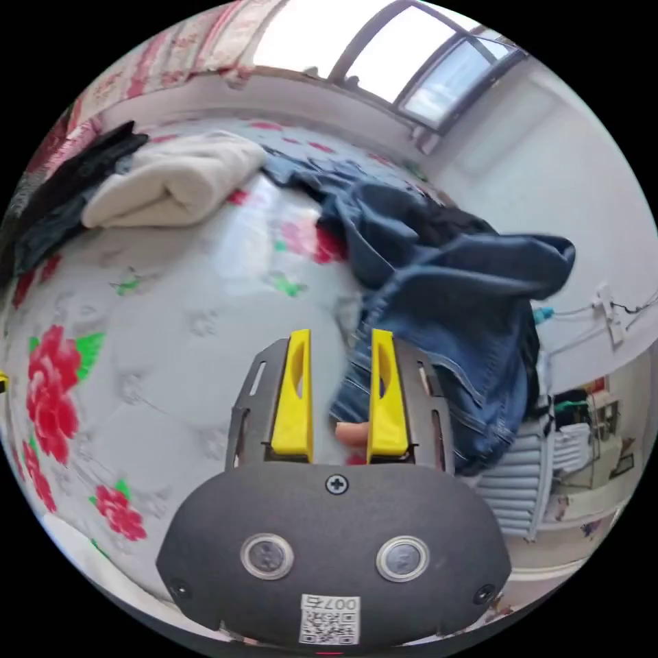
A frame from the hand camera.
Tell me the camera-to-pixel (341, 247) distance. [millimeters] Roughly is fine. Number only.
342
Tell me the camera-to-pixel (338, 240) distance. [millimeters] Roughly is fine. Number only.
343
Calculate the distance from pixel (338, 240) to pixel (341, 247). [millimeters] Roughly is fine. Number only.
16
